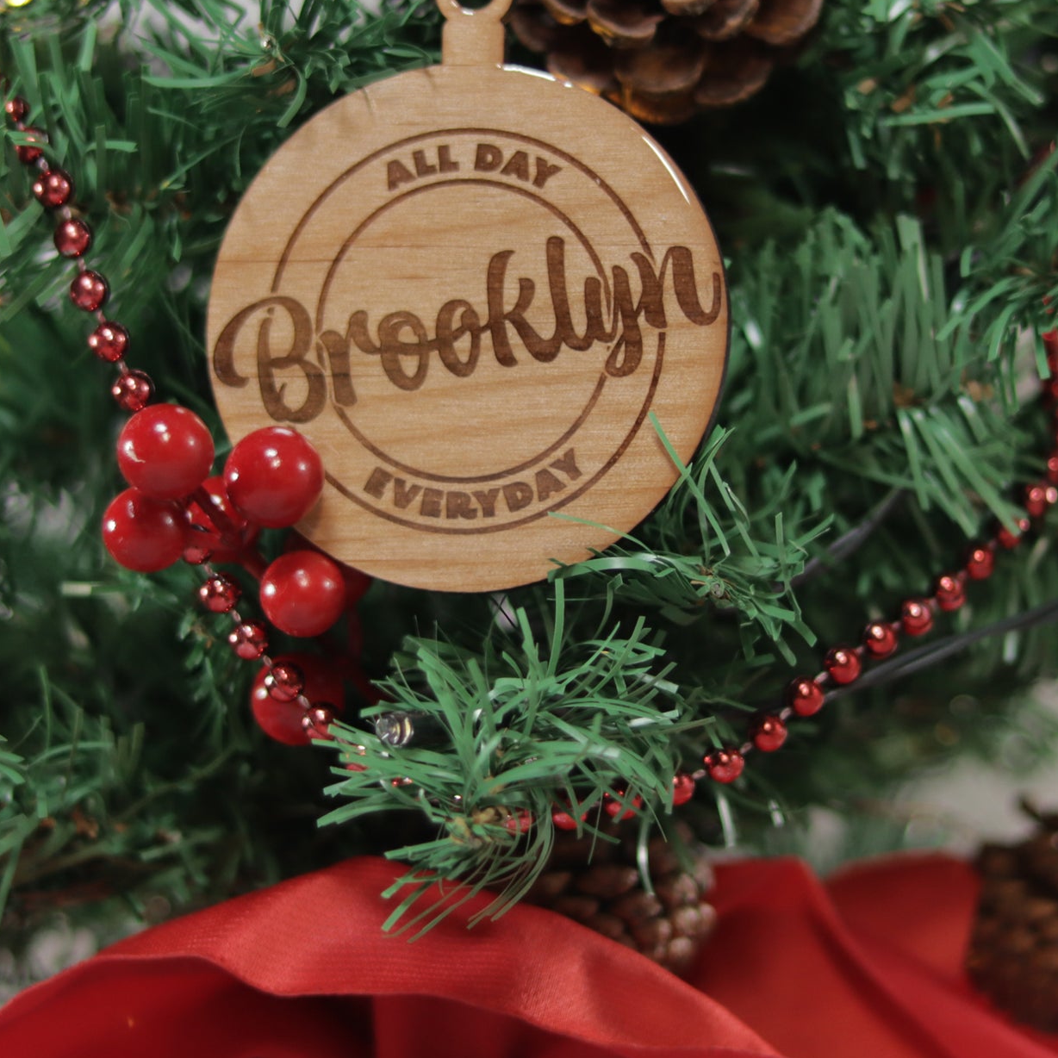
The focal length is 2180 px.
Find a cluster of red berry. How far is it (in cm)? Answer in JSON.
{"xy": [228, 536], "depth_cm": 31.5}
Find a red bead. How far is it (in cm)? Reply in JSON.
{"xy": [274, 476], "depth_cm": 30.3}
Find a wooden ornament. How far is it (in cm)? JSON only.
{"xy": [475, 314], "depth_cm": 31.3}
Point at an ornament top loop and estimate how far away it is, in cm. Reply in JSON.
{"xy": [475, 23], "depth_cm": 32.1}
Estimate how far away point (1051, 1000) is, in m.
0.377
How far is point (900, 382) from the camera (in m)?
0.331
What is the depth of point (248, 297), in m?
0.316
